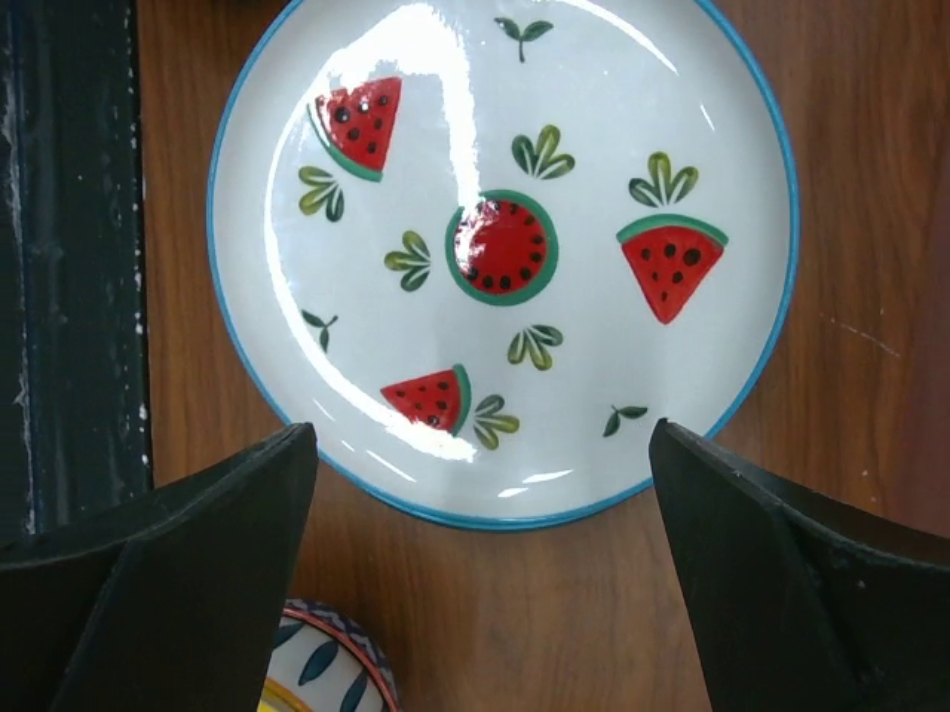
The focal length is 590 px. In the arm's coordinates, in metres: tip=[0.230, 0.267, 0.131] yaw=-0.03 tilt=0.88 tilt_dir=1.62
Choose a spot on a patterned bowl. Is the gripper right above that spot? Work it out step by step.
Patterned bowl: at (328, 666)
Spot straight below the gripper: (503, 410)
Error right in the image ≈ -0.061 m
Error up in the image ≈ -0.092 m
Image right, in the arm's axes = (cos(yaw), sin(yaw)) = (cos(-0.03), sin(-0.03)) = (1.000, -0.030)
Image up, in the arm's axes = (-sin(yaw), cos(yaw)) = (0.030, 1.000)
Move = error right * image right + error up * image up = -0.061 * (1.000, -0.030) + (-0.092) * (0.030, 1.000) = (-0.064, -0.090) m
New position = tip + move = (0.230, 0.267) + (-0.064, -0.090) = (0.166, 0.177) m
Length of the move = sqrt((-0.064)^2 + (-0.090)^2) = 0.110 m
Lined up (within 0.02 m)? 0.110 >= 0.02, so no
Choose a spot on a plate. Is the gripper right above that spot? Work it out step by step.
Plate: at (502, 223)
Spot straight below the gripper: (503, 410)
Error right in the image ≈ 0.002 m
Error up in the image ≈ 0.067 m
Image right, in the arm's axes = (cos(yaw), sin(yaw)) = (cos(-0.03), sin(-0.03)) = (1.000, -0.030)
Image up, in the arm's axes = (-sin(yaw), cos(yaw)) = (0.030, 1.000)
Move = error right * image right + error up * image up = 0.002 * (1.000, -0.030) + 0.067 * (0.030, 1.000) = (0.004, 0.067) m
New position = tip + move = (0.230, 0.267) + (0.004, 0.067) = (0.234, 0.334) m
Length of the move = sqrt(0.004^2 + 0.067^2) = 0.067 m
Lined up (within 0.02 m)? 0.067 >= 0.02, so no
